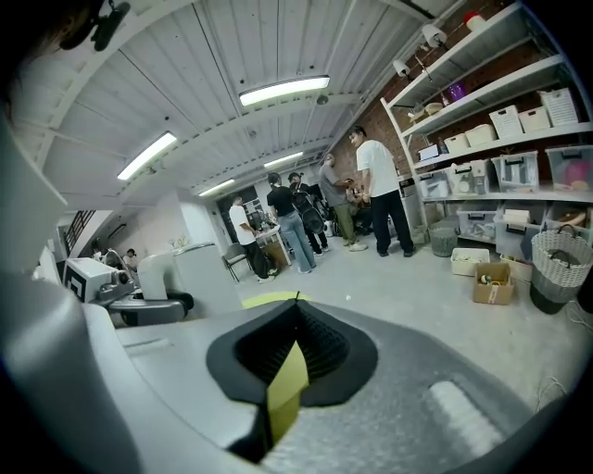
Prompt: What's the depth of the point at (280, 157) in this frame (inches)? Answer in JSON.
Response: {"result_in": 139.5}

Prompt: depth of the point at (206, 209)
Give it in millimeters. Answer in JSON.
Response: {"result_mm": 4336}

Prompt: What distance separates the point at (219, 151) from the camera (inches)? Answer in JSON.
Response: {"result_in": 102.9}

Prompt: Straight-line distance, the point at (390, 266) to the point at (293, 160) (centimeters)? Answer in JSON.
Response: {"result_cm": 425.5}

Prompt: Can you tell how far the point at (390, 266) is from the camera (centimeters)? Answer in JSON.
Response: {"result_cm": 140.0}

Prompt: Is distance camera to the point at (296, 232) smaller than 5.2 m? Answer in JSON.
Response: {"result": true}

